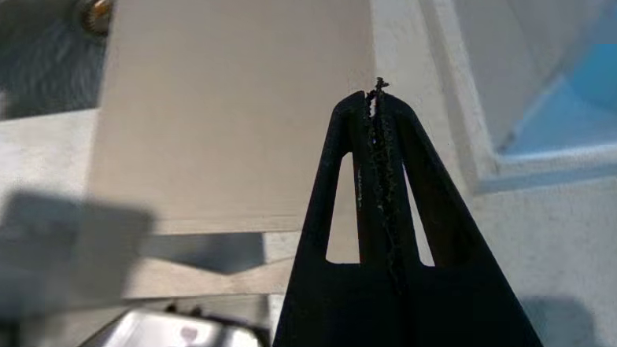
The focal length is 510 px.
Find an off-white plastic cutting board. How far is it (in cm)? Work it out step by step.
Location: (243, 46)
Edges: (104, 80), (374, 72)
Span in pixels = sqrt((374 - 104)**2 + (80 - 72)**2) = 270 px
Physical span ~ 26.7 cm
Distance = focal length * physical span / span in pixels = 510 * 26.7 / 270 = 50.4 cm
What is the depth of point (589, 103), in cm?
30.7
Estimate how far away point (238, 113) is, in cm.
47.7
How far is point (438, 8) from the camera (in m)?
0.438
